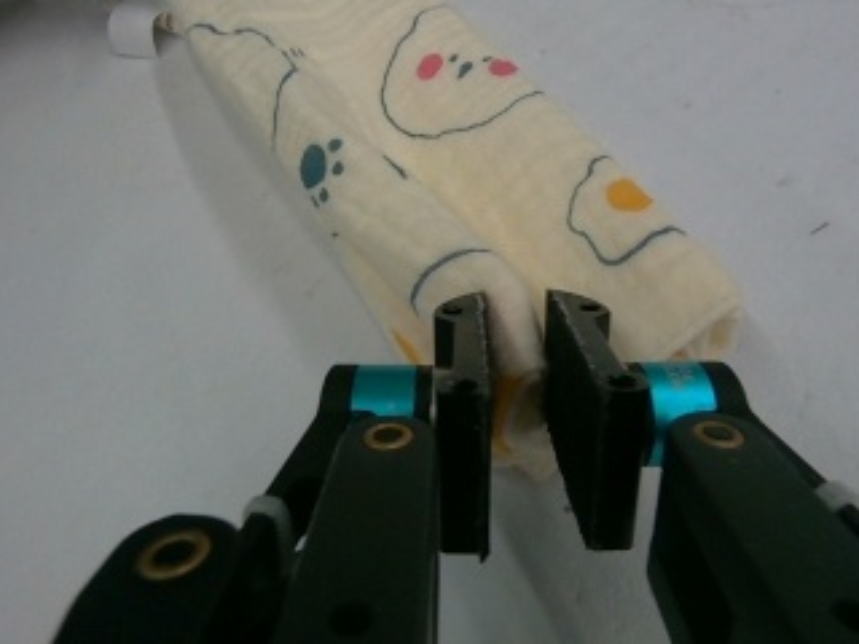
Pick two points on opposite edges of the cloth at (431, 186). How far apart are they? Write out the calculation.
Real size ≈ 6.6 cm
Edges: (348, 264), (537, 89)
Apparent size = √((537 - 348)² + (264 - 89)²) = 258 px
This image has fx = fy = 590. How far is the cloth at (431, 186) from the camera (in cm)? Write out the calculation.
Distance = focal length × real size / apparent size = 590 × 6.6 / 258 = 15.1 cm
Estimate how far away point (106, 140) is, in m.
0.22
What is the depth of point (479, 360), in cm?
7.9
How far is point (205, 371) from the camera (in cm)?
15.3
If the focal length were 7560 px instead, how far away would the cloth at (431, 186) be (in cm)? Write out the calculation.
Distance = focal length × real size / apparent size = 7560 × 6.6 / 258 = 193.4 cm
